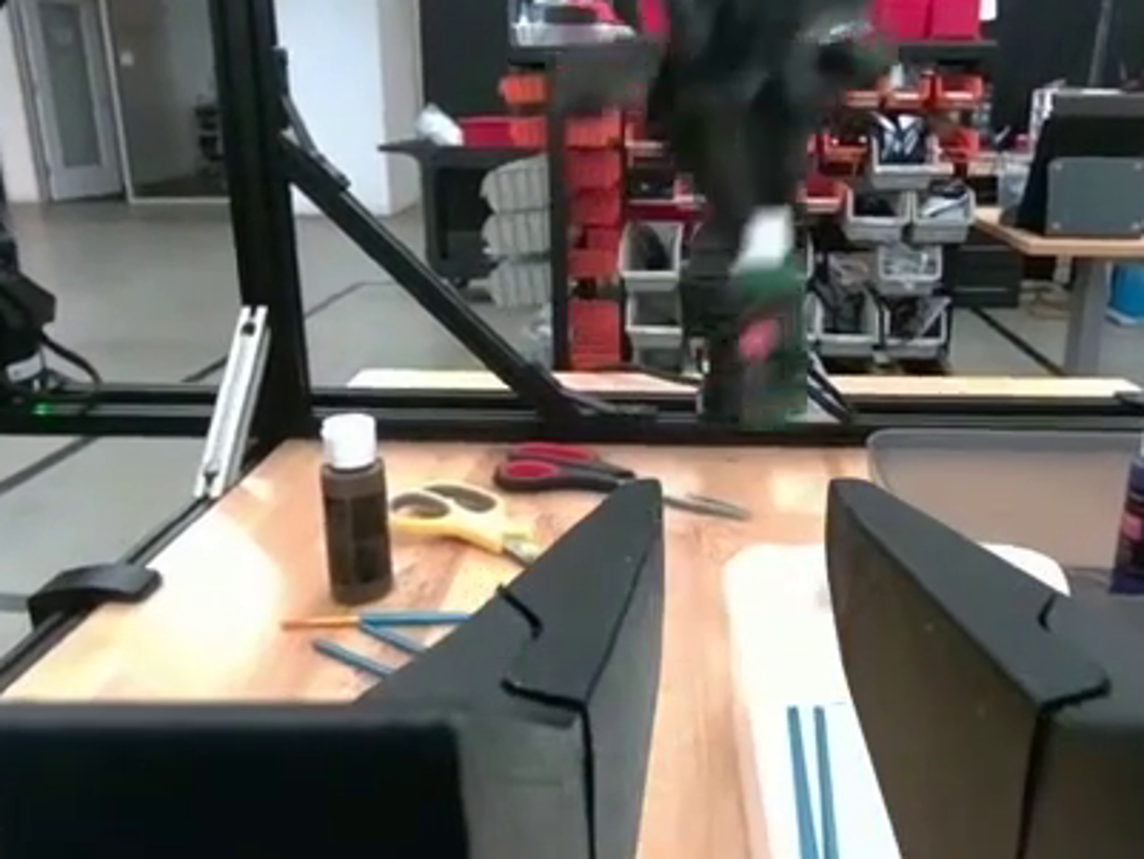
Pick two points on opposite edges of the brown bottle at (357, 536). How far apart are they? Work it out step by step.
Actual span ≈ 10.3 cm
Endpoints: (348, 414), (362, 602)
Apparent span = √((362 - 348)² + (602 - 414)²) = 189 px
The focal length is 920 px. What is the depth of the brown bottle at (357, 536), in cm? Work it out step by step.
Depth = focal length · actual span / apparent span = 920 · 10.3 / 189 = 50.1 cm
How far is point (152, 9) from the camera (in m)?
4.699
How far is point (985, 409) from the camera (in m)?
0.750
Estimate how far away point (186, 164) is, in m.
4.920
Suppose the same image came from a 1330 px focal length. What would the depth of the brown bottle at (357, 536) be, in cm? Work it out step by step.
Depth = focal length · actual span / apparent span = 1330 · 10.3 / 189 = 72.5 cm
